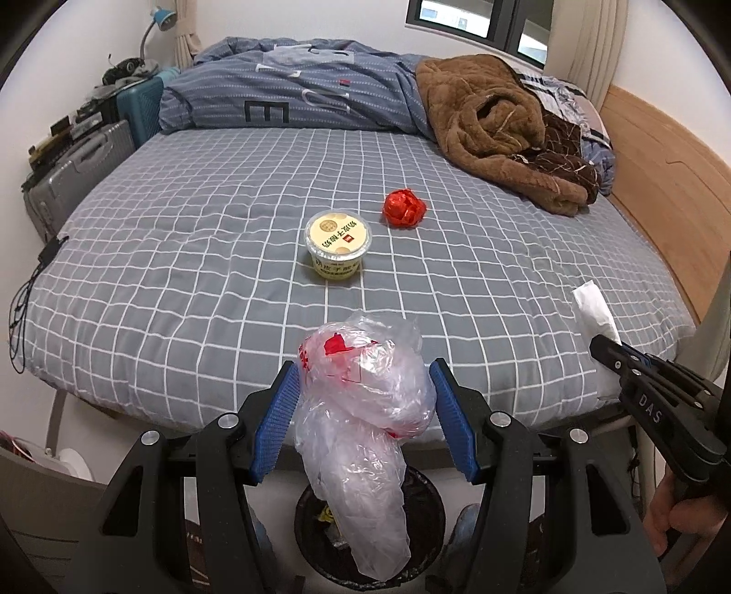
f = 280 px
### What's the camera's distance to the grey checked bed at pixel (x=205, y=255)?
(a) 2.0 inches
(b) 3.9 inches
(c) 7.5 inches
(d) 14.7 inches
(d) 14.7 inches

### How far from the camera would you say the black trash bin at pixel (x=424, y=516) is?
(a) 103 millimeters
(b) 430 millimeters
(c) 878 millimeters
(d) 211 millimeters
(b) 430 millimeters

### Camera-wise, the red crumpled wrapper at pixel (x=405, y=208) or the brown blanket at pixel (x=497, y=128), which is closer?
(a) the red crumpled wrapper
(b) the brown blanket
(a) the red crumpled wrapper

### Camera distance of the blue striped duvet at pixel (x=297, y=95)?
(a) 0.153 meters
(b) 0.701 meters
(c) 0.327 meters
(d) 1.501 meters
(b) 0.701 meters

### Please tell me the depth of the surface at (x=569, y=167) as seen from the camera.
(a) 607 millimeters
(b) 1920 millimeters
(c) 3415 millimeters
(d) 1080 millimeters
(a) 607 millimeters

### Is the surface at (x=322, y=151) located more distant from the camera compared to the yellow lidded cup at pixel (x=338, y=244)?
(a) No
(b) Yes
(b) Yes

